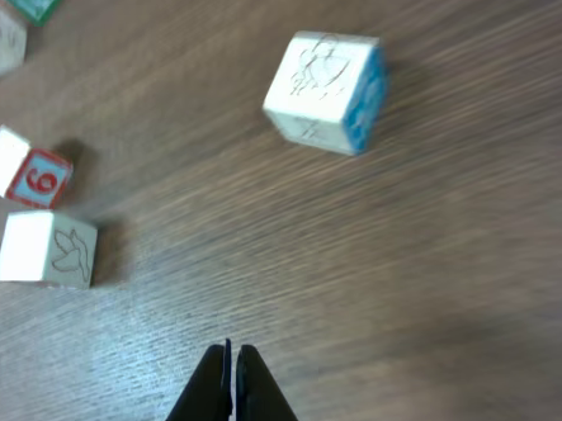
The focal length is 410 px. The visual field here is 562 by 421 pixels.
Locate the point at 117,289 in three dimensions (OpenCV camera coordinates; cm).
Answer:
(-7.5, 3.6, 18.1)

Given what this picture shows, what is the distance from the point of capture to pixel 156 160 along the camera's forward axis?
19.6cm

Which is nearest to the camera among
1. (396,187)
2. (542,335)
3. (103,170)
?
(542,335)

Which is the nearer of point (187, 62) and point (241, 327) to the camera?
point (241, 327)

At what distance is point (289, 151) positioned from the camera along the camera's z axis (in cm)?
17.3

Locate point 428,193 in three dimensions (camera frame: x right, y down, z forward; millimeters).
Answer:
(51, -6, 150)

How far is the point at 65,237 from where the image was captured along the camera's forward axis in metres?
0.174

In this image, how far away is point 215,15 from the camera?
21.1 cm

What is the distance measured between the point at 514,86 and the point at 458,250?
0.061 meters

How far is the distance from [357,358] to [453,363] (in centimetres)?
2.9

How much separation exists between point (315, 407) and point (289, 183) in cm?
8.3

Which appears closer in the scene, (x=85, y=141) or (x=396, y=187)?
(x=396, y=187)

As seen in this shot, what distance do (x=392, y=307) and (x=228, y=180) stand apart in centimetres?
8.3

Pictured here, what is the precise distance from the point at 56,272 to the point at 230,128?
0.326 feet

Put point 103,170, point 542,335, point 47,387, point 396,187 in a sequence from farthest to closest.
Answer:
point 103,170, point 47,387, point 396,187, point 542,335

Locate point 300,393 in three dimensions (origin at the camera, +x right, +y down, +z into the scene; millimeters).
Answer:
(6, 64, 144)

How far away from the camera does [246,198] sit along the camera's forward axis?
17.3 centimetres

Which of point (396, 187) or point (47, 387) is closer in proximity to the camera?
point (396, 187)

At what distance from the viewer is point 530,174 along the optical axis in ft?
0.465

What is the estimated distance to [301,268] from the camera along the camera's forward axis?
0.514 ft

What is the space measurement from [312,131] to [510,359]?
0.095 metres

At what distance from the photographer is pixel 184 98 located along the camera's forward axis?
0.661 ft

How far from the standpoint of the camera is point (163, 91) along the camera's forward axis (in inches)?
8.16
